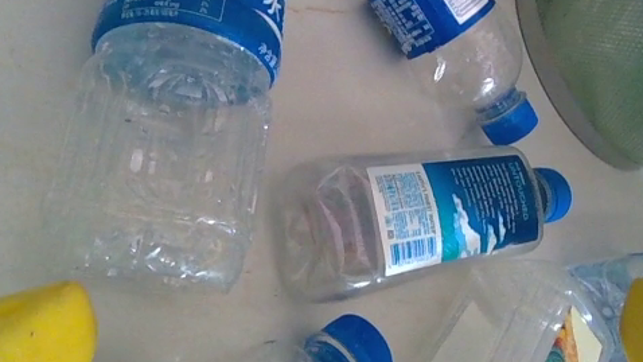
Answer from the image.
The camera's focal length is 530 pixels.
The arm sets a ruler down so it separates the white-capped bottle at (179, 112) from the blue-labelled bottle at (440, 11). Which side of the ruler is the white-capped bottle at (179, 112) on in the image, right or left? Left.
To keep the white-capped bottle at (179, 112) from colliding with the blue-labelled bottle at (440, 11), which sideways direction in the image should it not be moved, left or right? Right.
